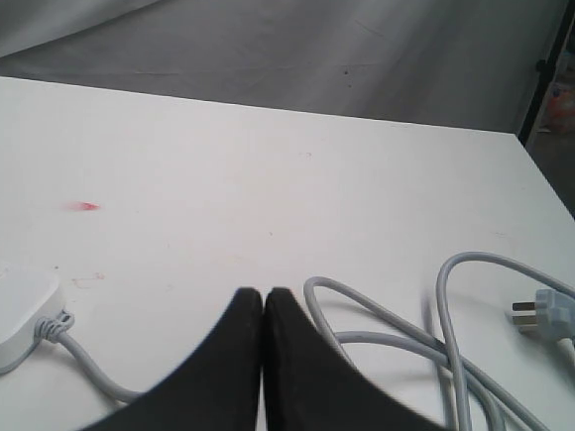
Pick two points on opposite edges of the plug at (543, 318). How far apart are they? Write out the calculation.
Actual size: about 3.6 cm
Endpoints: (543, 289), (543, 339)
Size in the image = 339 - 289 = 50 px
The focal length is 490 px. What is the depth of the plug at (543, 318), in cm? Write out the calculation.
Distance = focal length * actual size / size in the image = 490 * 3.6 / 50 = 35.3 cm
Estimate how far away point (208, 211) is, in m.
0.463
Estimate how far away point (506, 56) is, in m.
1.166
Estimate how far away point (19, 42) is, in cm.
119.6
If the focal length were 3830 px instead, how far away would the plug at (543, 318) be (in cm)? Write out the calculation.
Distance = focal length * actual size / size in the image = 3830 * 3.6 / 50 = 275.8 cm
